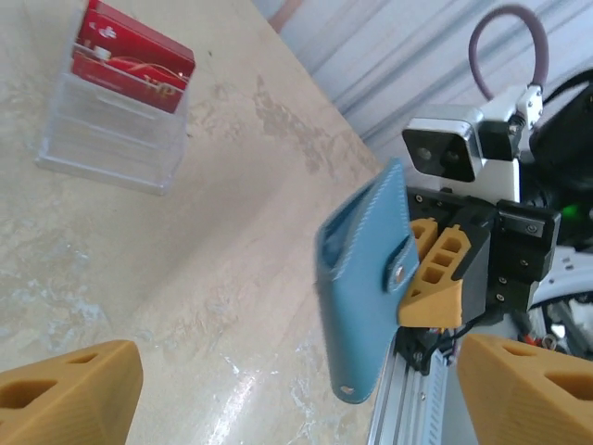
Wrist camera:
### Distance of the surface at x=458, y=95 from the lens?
The depth is 26.3 inches.

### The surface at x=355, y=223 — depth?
The surface at x=355, y=223 sits about 5.6 inches away.

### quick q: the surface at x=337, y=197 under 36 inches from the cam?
Yes.

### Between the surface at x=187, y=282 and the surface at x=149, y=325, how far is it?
Approximately 2.0 inches.

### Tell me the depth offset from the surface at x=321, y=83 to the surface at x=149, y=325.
Close to -18.1 inches.

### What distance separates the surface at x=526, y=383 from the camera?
That's 2.7 inches.

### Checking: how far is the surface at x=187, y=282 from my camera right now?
It's 12.9 inches away.

